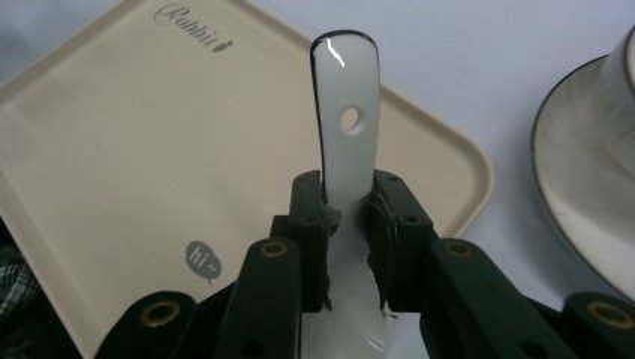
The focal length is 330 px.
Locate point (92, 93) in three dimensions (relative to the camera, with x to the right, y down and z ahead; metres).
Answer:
(-0.208, -0.081, 0.299)

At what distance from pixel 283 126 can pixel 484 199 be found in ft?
0.494

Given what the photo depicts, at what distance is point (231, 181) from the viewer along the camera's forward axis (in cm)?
24.3

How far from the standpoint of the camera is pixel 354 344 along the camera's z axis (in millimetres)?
94

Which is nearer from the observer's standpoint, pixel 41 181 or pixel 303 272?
pixel 303 272

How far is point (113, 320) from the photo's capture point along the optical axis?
21.4 centimetres

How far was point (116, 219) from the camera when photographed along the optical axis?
0.803 ft

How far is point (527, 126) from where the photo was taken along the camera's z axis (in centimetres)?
23.2

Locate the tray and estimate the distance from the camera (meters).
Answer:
(113,171), 0.262 meters

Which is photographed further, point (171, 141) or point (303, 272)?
point (171, 141)

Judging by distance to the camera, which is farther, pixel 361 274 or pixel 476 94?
pixel 476 94

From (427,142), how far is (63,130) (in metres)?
0.309

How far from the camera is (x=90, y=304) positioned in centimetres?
22.1

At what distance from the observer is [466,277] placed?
6.3cm

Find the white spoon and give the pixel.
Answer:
(345, 121)

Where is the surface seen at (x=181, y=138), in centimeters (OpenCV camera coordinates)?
(-10.9, -3.4, 26.5)

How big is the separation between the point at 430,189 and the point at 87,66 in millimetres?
335

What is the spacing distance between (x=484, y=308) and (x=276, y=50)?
27.6 cm

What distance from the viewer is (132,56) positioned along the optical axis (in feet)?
1.019
